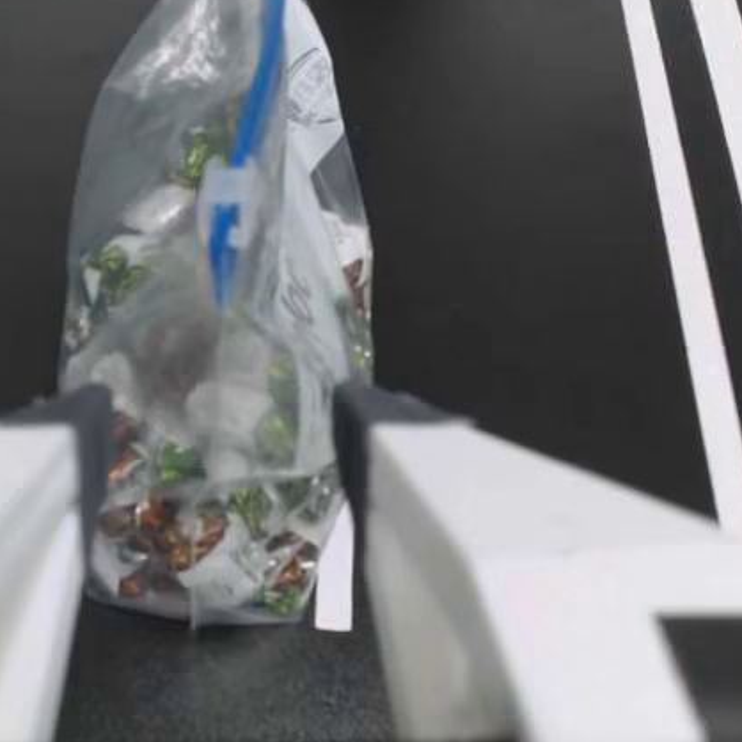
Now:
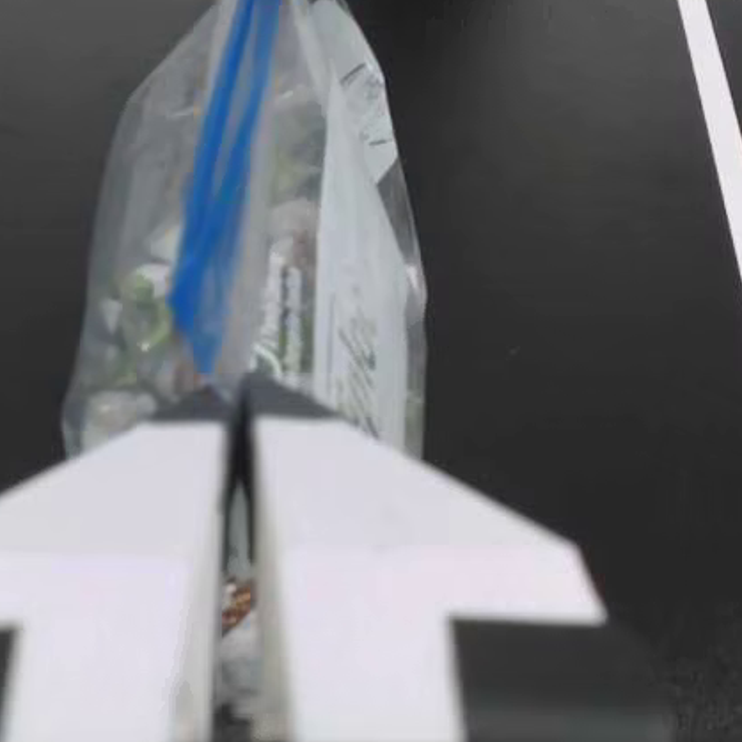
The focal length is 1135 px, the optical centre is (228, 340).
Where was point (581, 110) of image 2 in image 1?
[524, 86]
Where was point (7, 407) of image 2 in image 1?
out of view
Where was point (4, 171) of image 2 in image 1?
out of view
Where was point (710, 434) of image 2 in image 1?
[633, 383]
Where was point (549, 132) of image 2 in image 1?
[493, 107]
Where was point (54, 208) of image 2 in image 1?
[32, 184]
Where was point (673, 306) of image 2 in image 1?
[603, 268]
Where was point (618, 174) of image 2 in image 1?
[557, 146]
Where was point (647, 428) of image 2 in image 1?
[575, 379]
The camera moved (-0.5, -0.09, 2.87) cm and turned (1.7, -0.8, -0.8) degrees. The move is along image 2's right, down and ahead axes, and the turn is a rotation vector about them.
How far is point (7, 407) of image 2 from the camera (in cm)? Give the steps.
In image 1: out of view, so can't triangulate
Estimated depth ≈ 30.0 cm
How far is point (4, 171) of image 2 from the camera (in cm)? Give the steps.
In image 1: out of view, so can't triangulate
Estimated depth ≈ 35.9 cm
